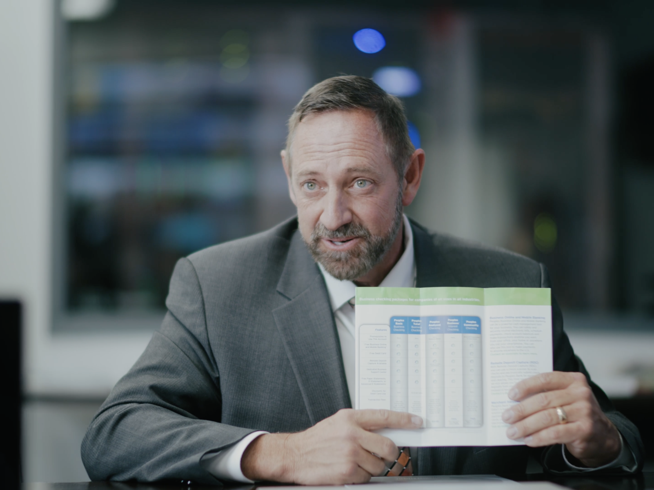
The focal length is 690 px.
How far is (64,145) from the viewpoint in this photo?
12.3 feet

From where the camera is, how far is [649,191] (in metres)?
4.26

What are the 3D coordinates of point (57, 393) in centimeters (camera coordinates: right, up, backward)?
(-130, -72, -330)

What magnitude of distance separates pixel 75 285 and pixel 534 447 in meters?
3.19

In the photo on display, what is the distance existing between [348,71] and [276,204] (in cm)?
90

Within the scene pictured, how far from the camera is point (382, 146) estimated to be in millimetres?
1525

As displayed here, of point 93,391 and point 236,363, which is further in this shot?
point 93,391

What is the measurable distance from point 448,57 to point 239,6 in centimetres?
129

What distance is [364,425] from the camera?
1.12 metres

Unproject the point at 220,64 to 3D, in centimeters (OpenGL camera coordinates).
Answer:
(-63, 106, -402)

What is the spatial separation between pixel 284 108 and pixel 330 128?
2.64 m

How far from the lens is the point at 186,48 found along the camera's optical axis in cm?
399

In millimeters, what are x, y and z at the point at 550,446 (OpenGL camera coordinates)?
(430, -388, -1324)

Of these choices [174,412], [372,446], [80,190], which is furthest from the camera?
[80,190]

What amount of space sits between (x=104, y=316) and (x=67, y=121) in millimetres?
1113

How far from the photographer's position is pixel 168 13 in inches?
156

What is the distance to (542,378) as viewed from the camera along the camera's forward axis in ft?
3.81

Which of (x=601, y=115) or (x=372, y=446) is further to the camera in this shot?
(x=601, y=115)

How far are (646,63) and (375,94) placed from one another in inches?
133

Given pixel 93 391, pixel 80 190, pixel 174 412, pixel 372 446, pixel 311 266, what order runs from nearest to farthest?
pixel 372 446 < pixel 174 412 < pixel 311 266 < pixel 93 391 < pixel 80 190

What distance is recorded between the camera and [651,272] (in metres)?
4.27

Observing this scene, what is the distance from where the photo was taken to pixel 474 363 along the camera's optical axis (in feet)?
3.79

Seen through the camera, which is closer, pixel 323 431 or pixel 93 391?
pixel 323 431
